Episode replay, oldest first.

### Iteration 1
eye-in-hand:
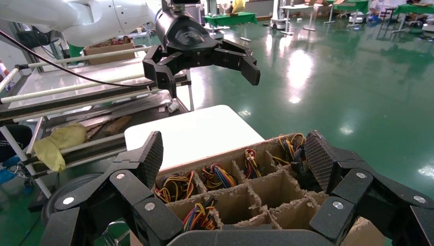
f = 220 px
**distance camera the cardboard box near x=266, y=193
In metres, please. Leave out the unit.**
0.50

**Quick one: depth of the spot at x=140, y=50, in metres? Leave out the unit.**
1.90

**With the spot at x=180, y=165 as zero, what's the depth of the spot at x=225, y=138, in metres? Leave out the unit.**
0.54


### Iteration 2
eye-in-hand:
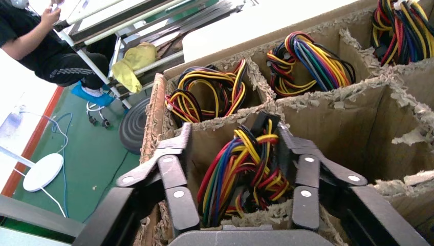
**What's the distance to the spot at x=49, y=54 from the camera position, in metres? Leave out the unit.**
1.41

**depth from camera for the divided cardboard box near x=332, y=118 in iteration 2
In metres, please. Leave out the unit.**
0.20

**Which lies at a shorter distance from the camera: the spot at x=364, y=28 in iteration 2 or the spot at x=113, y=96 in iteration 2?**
spot at x=364, y=28 in iteration 2

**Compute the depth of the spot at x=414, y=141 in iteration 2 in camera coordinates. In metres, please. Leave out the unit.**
0.15

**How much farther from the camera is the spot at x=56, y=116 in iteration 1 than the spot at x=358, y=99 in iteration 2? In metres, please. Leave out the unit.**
1.69

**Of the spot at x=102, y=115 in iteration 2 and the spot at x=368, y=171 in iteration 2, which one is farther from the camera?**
spot at x=102, y=115 in iteration 2

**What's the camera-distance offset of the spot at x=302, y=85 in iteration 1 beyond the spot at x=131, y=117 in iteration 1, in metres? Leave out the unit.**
1.58

